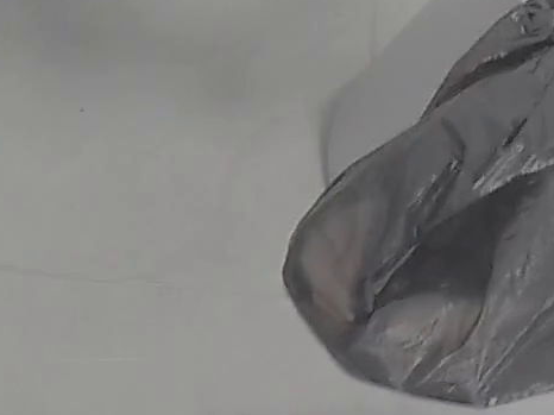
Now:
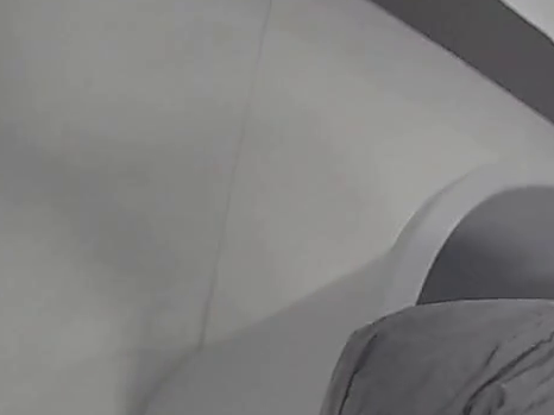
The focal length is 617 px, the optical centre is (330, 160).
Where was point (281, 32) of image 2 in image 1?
out of view
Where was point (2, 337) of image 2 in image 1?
[202, 79]
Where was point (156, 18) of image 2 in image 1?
out of view
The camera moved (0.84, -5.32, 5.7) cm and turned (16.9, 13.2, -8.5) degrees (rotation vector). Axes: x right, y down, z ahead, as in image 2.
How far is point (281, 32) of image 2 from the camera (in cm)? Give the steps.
In image 1: out of view, so can't triangulate
Depth ≈ 52.5 cm
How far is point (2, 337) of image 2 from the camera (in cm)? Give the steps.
In image 1: (202, 79)
Lens distortion: too large to triangulate
Depth ≈ 30.0 cm
